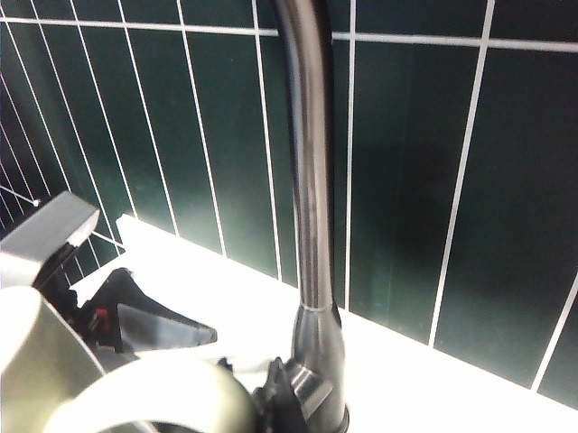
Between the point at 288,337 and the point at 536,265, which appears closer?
the point at 536,265

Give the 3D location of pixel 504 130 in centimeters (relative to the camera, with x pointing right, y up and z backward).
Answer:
(12.0, 4.8, -23.5)

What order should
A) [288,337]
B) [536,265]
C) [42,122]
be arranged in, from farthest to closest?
[42,122]
[288,337]
[536,265]

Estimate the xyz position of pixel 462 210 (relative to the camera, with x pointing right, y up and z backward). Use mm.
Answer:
(111, 3, -272)

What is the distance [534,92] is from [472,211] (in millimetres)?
81

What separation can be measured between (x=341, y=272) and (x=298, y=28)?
239 millimetres

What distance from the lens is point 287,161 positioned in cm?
34.4

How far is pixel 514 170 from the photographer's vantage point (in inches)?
9.52

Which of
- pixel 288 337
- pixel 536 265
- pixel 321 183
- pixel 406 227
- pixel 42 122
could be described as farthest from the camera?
pixel 42 122

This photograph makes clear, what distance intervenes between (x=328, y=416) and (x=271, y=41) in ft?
0.953

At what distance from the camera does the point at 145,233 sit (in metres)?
0.550

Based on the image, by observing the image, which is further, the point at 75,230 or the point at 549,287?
the point at 549,287

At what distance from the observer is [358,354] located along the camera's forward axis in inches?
15.35

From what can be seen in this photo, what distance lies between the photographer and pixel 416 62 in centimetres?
24.5

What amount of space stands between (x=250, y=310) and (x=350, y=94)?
0.250m

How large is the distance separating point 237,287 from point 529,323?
10.45 inches

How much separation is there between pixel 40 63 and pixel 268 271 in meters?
0.390

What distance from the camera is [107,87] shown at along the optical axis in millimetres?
451

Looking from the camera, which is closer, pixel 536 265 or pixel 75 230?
pixel 75 230

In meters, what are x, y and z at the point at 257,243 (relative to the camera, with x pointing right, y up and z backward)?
(-0.038, -0.029, -0.425)

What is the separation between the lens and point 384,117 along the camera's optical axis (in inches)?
10.74

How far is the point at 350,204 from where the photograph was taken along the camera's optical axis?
32.2 centimetres

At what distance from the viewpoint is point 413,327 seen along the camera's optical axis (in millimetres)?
352
